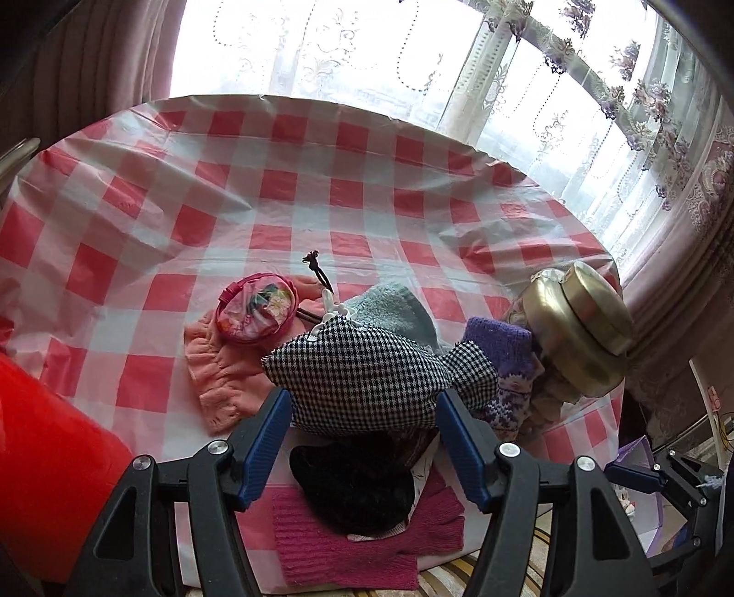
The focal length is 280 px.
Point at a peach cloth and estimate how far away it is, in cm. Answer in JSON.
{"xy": [233, 386], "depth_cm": 20.8}
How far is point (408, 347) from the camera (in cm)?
19.0
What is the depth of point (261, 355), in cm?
22.6
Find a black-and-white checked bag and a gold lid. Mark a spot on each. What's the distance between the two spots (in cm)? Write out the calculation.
Black-and-white checked bag: at (355, 378), depth ≈ 17.4 cm
Gold lid: at (597, 305), depth ≈ 16.0 cm
Difference in the image plane ≈ 18.9 cm
Depth difference = 17.4 - 16.0 = 1.4 cm
Straight-line distance = √(difference in the image plane² + depth difference²) = √(18.9² + 1.4²) = 19.0 cm
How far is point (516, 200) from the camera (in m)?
0.487
